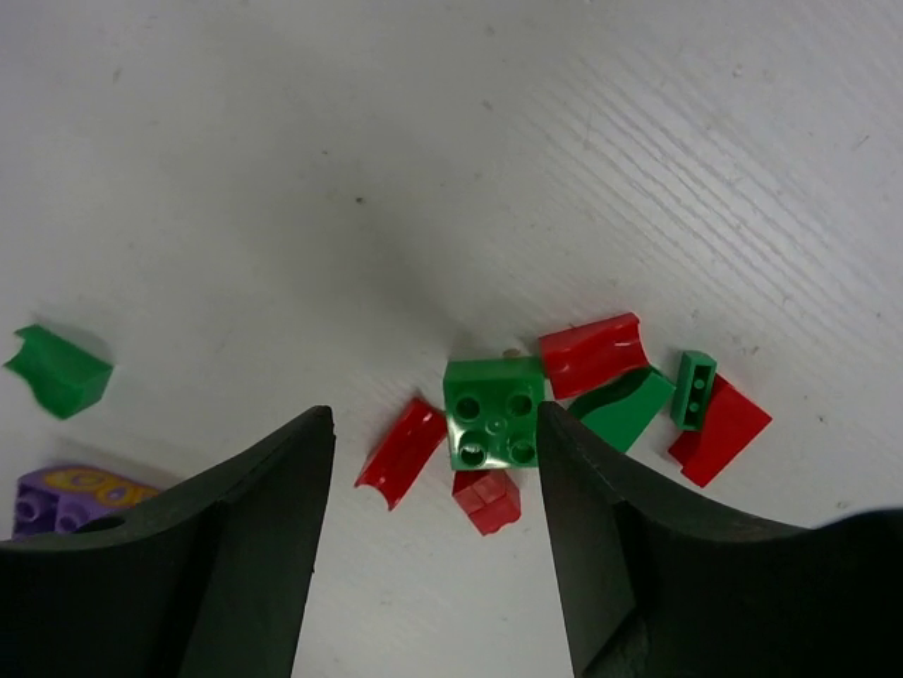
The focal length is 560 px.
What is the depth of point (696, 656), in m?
0.059
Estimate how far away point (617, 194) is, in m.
0.170
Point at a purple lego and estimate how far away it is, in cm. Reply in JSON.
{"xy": [61, 497], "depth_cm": 19.8}
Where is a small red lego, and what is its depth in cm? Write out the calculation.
Position in the image: (584, 356)
Edges: (545, 369), (640, 344)
Apparent size = sqrt((640 - 545)^2 + (369 - 344)^2) = 98 px
Physical size: about 3.1 cm
Depth = focal length * physical size / apparent size = 560 * 3.1 / 98 = 17.7 cm
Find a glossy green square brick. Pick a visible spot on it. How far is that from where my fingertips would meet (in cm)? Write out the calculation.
Where the fingertips would meet: pixel (434, 415), depth: about 14.9 cm
Glossy green square brick: pixel (494, 396), depth: about 17.1 cm
Forward = object depth - fingertip depth = 17.1 - 14.9 = 2.2 cm
Right of the fingertips: about 1.7 cm
Down from the fingertips: about -0.3 cm
Total distance = sqrt(forward^2 + right^2 + down^2) = sqrt(2.2^2 + 1.7^2 + (-0.3)^2) = 2.8 cm
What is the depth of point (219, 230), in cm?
18.3
